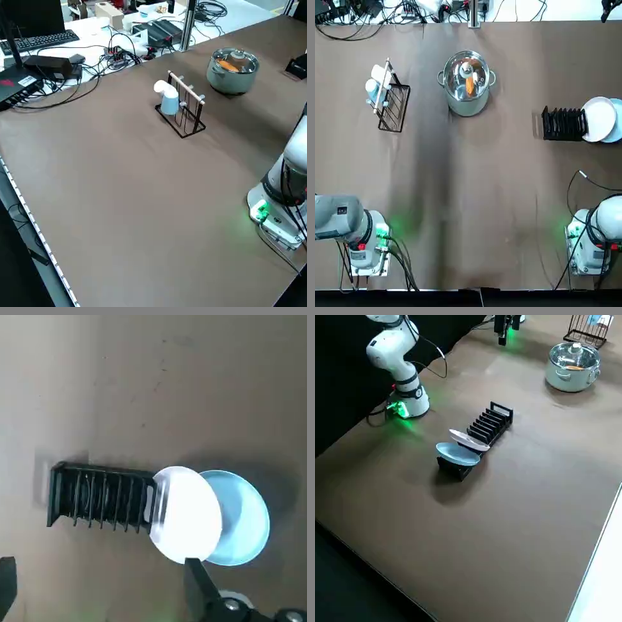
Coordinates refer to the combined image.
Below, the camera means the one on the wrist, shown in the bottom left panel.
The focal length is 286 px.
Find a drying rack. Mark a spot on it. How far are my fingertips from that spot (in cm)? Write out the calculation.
Where the fingertips would meet: at (102, 560), depth ≈ 15.6 cm
Drying rack: at (101, 497), depth ≈ 59.4 cm
Forward = object depth − fingertip depth = 59.4 − 15.6 = 43.8 cm
Right of the fingertips ≈ -2.5 cm
Down from the fingertips ≈ 2.2 cm
Total distance = √(forward² + right² + down²) = √(43.8² + (-2.5)² + 2.2²) = 43.9 cm
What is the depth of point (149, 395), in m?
0.587
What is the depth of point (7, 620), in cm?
68.4
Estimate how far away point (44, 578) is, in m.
0.663
